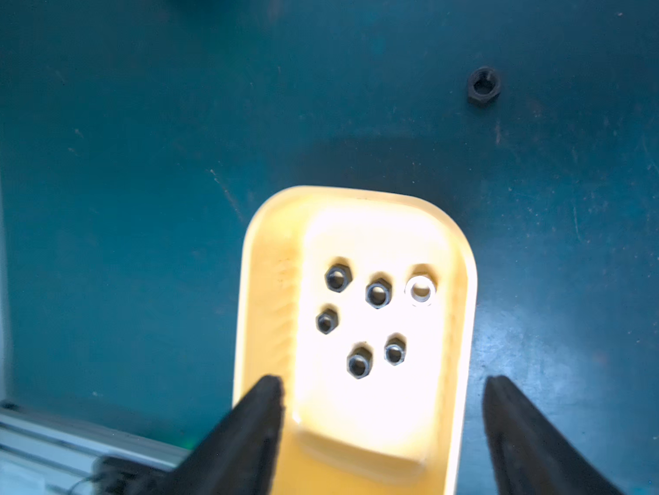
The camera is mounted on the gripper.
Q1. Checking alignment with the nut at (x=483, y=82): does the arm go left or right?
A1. Pretty sure it's right.

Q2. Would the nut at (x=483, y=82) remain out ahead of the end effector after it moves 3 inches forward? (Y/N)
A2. Y.

